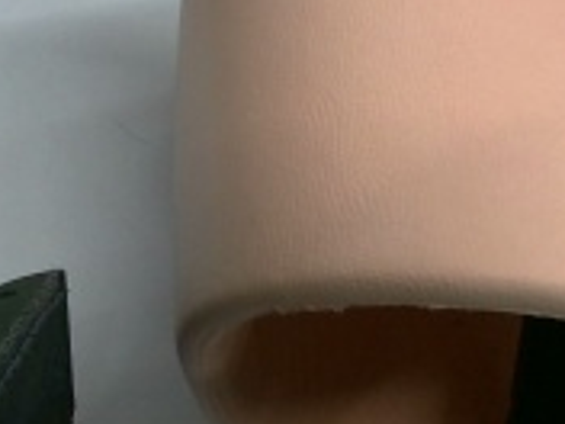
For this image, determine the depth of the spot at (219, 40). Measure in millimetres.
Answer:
It's about 82 millimetres away.
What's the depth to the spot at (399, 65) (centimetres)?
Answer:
The spot at (399, 65) sits about 7.4 centimetres away.
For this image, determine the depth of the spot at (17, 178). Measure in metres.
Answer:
The spot at (17, 178) sits about 0.157 metres away.
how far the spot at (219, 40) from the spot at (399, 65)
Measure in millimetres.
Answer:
Estimated: 21 millimetres.
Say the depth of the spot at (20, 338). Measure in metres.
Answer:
The spot at (20, 338) sits about 0.077 metres away.
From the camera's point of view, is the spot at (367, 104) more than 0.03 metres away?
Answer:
Yep.
